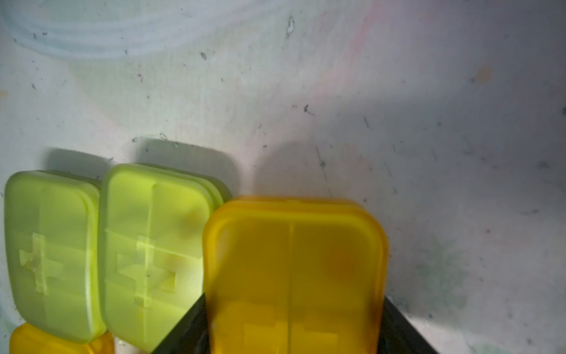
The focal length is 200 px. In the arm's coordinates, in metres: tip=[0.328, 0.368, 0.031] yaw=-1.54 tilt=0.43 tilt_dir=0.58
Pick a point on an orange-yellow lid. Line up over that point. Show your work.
Orange-yellow lid: pixel (264, 289)
Going straight down, the gripper lands at: (285, 296)
Error right in the picture ≈ -0.005 m
Error up in the picture ≈ 0.013 m
Picture right, in the arm's axes = (cos(yaw), sin(yaw)) = (cos(-1.54), sin(-1.54)) = (0.031, -1.000)
Picture up, in the arm's axes = (-sin(yaw), cos(yaw)) = (1.000, 0.031)
Move = error right × picture right + error up × picture up = -0.005 × (0.031, -1.000) + 0.013 × (1.000, 0.031) = (0.013, 0.005) m
Target = tip + move = (0.328, 0.368) + (0.013, 0.005) = (0.341, 0.373) m
Length of the move = √(0.013² + 0.005²) = 0.014 m
Lined up to begin with (within 0.02 m)? 0.014 < 0.02, so yes
